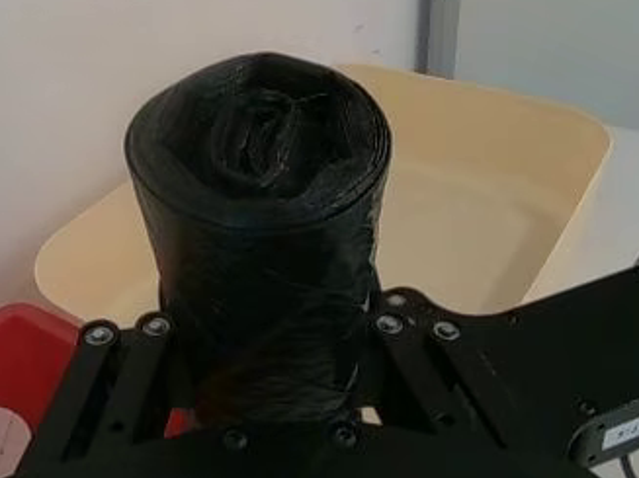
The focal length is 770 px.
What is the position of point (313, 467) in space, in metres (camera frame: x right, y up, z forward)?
(-0.001, -0.032, 0.110)

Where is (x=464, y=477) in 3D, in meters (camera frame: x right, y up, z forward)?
(0.020, -0.033, 0.109)

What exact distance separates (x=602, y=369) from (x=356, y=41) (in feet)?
2.001

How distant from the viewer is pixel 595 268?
538mm

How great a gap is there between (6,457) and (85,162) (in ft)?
0.734

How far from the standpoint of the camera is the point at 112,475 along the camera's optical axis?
107 mm

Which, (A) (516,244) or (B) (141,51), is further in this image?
(A) (516,244)

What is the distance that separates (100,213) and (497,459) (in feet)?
1.262

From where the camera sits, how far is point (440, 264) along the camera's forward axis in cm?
54.0

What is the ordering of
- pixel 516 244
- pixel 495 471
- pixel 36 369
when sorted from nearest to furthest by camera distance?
pixel 495 471 → pixel 36 369 → pixel 516 244

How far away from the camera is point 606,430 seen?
18.3 cm

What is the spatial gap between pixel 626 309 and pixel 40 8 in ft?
1.122

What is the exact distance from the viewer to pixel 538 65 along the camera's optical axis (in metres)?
0.776

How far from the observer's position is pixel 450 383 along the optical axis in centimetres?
14.5

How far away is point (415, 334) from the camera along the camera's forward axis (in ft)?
0.507

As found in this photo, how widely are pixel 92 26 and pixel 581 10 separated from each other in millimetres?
479

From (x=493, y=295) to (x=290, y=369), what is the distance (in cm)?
38.6

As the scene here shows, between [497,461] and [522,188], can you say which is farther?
[522,188]

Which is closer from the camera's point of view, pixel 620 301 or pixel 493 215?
pixel 620 301

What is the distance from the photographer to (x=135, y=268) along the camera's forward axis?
49.8 centimetres

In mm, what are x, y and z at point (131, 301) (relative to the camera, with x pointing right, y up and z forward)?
(-122, -40, 495)

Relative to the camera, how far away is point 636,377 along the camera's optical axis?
18.9cm

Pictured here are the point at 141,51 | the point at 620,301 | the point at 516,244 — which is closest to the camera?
the point at 620,301
